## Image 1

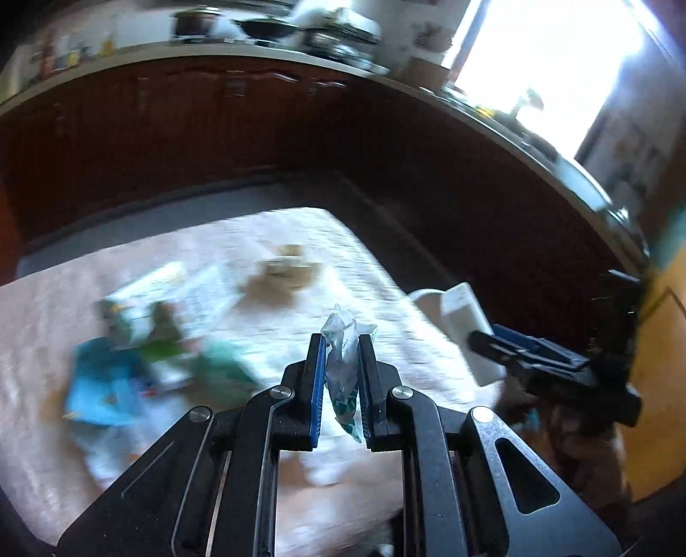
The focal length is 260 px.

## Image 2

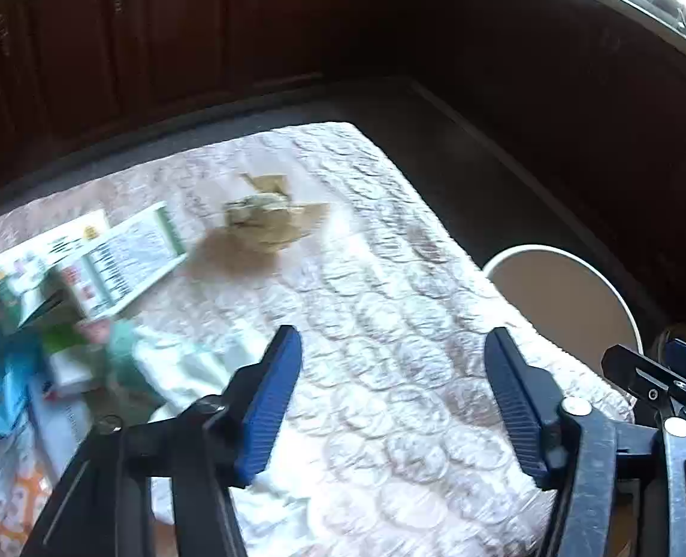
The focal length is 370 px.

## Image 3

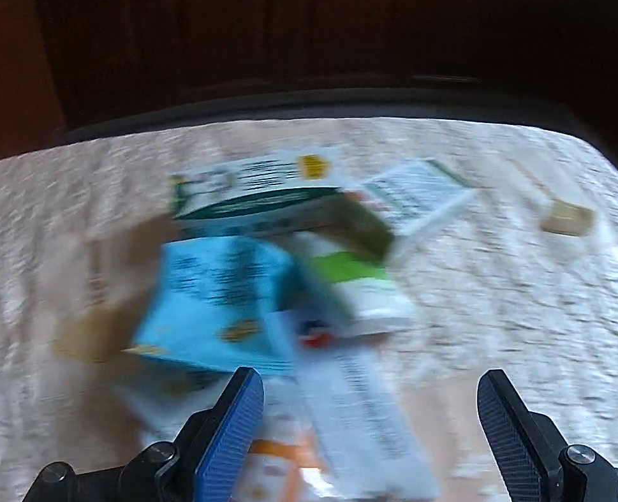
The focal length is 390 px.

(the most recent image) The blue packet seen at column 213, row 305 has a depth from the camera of 19.5 cm.
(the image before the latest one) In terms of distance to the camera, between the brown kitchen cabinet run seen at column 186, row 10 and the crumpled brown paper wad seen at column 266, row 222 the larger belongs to the brown kitchen cabinet run.
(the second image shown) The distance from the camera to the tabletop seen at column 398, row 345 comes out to 25.9 cm.
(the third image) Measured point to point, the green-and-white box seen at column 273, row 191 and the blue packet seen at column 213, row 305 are 8.9 cm apart.
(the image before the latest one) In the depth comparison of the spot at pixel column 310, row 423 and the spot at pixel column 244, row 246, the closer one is the spot at pixel column 310, row 423.
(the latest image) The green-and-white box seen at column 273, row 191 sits 24.9 cm from the camera.
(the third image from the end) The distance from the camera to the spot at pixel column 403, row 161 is 129.8 cm.
